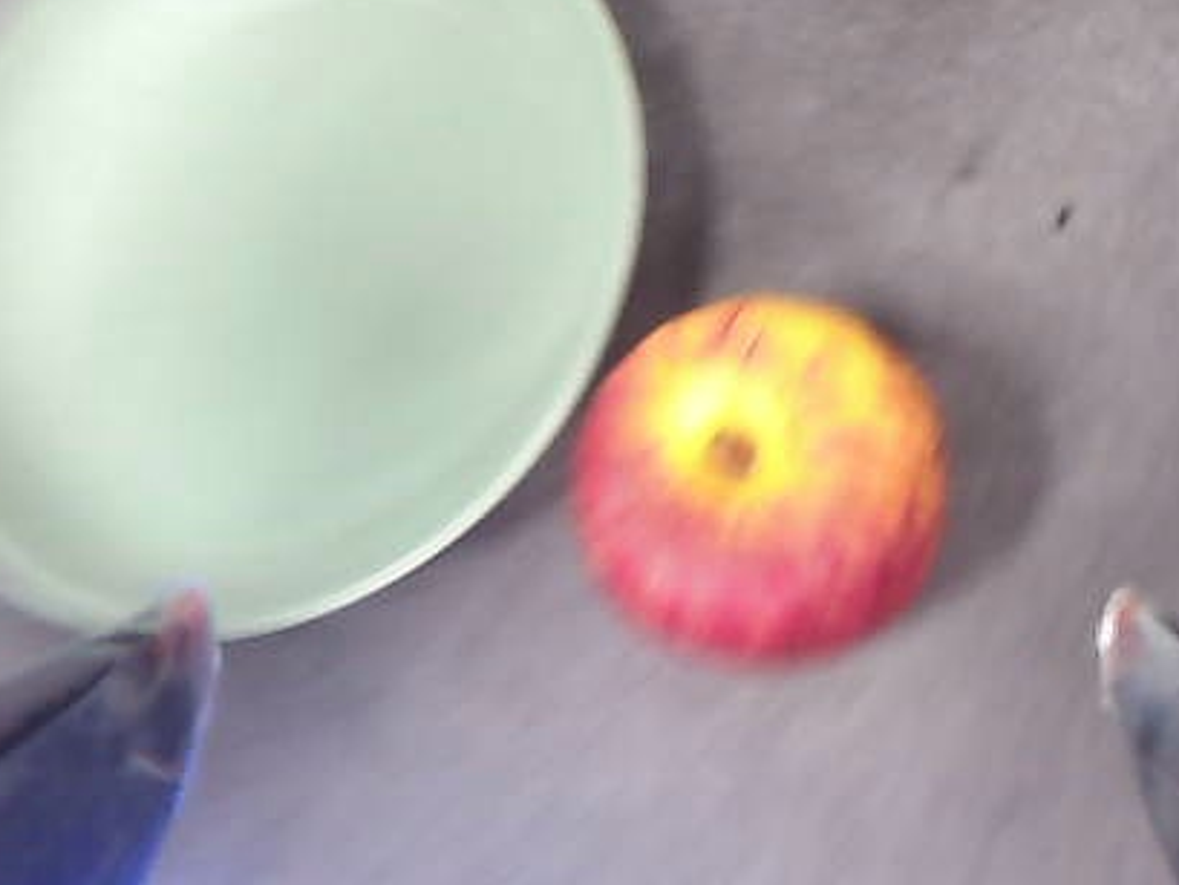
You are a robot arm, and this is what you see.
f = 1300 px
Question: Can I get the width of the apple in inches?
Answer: 2.7 inches

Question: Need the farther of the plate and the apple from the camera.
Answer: the plate

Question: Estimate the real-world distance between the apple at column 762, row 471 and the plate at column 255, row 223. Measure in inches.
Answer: 7.0 inches

